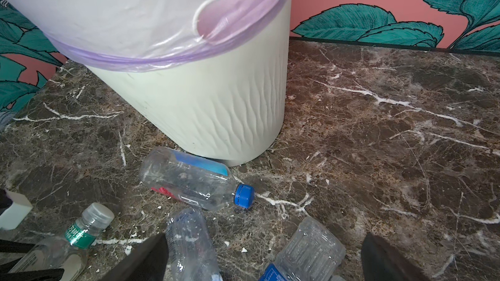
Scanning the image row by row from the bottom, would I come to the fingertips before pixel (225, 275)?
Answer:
No.
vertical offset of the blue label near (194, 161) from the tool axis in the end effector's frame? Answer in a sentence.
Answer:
Move 0.101 m down.
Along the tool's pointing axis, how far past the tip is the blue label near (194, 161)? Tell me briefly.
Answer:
Estimated 0.206 m.
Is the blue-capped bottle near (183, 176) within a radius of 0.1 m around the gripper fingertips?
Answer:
No.
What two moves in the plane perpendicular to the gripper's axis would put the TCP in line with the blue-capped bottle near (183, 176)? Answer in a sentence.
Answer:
It's 0.114 m left and 0.113 m down.
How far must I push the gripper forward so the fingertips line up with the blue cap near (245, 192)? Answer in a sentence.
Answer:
I'd say 0.172 m.
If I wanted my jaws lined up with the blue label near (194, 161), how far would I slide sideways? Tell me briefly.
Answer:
0.103 m left, more or less.
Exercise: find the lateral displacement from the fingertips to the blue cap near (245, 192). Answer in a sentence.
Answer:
My estimate is 0.022 m left.
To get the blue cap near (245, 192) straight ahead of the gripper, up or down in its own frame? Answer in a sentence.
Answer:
It's down in the gripper's frame.
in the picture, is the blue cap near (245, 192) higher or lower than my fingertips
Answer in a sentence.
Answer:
The blue cap near (245, 192) is higher in the picture.
